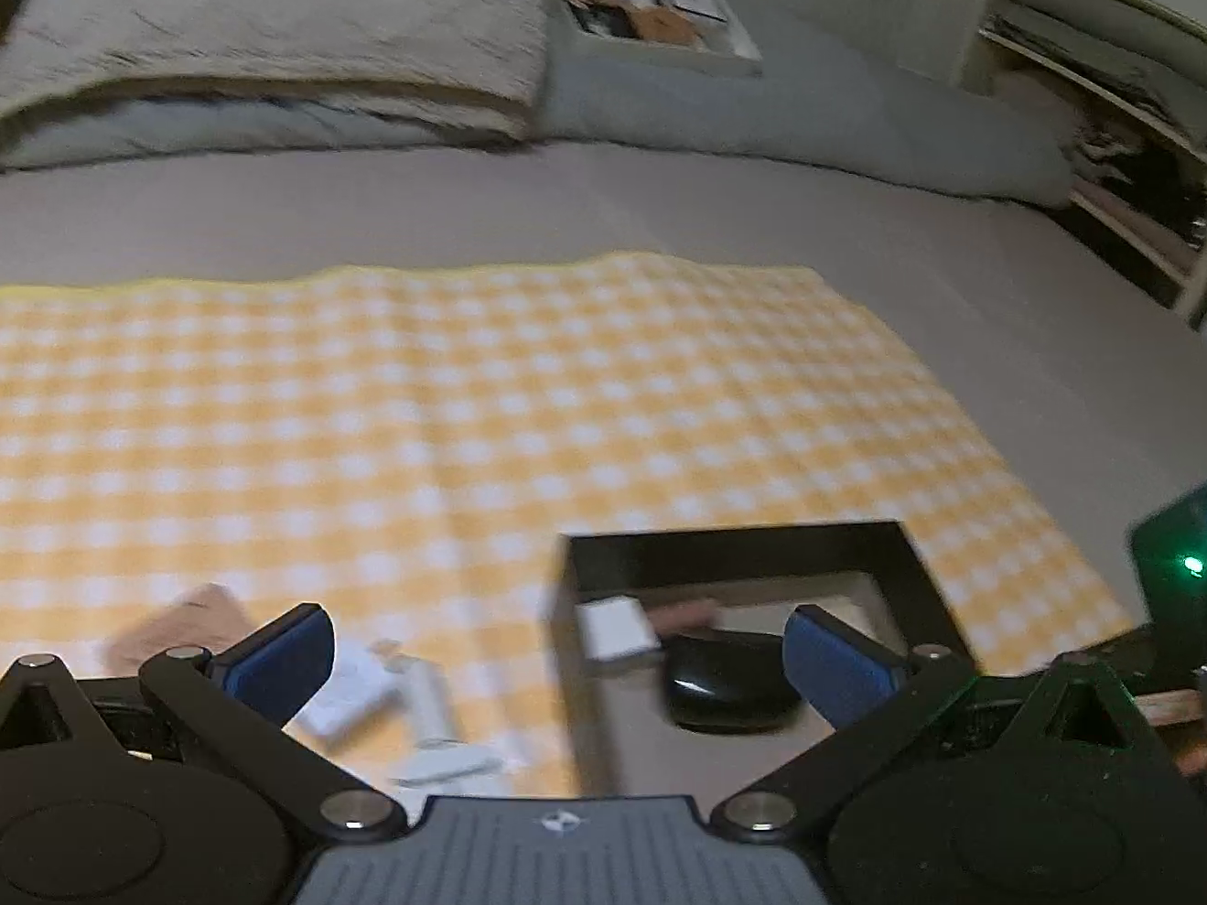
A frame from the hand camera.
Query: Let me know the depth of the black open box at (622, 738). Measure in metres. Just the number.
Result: 0.299
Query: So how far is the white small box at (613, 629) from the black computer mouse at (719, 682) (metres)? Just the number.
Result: 0.058
